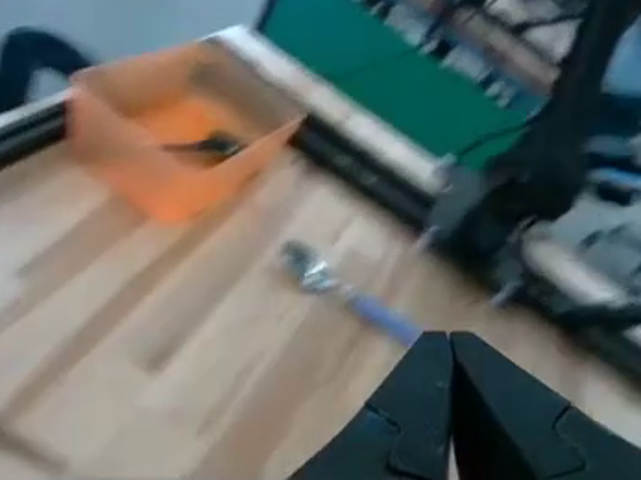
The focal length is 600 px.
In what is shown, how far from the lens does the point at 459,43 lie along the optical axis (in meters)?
1.558

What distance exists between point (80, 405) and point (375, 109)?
1.334m

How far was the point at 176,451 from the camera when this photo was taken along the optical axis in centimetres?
37.2

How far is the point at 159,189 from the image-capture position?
48.6 centimetres

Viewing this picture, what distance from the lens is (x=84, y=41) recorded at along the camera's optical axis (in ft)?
7.366

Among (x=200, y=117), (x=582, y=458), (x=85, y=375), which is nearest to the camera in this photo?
(x=582, y=458)

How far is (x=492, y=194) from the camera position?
24.35 inches

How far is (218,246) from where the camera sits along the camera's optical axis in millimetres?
514

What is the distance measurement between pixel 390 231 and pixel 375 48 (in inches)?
40.29

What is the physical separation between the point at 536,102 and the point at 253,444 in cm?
138.6

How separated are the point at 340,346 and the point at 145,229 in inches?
7.13

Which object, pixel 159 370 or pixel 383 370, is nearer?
pixel 159 370

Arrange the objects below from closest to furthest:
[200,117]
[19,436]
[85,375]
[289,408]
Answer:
[19,436]
[85,375]
[289,408]
[200,117]

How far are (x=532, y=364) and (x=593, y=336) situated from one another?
116 mm

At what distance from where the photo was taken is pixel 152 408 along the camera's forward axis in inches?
15.19

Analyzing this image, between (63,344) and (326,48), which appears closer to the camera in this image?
(63,344)

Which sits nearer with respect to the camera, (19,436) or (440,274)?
(19,436)

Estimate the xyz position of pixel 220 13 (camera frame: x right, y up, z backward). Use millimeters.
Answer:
(-462, 1073, -2943)

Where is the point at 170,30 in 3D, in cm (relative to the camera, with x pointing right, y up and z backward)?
(-60.7, 86.6, -258.8)

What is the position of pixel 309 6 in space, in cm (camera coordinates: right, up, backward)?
(-2.4, 61.4, -160.3)

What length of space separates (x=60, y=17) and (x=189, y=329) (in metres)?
2.209

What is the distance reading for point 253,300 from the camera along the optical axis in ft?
1.606

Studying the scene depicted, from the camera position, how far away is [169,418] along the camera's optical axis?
1.268 ft
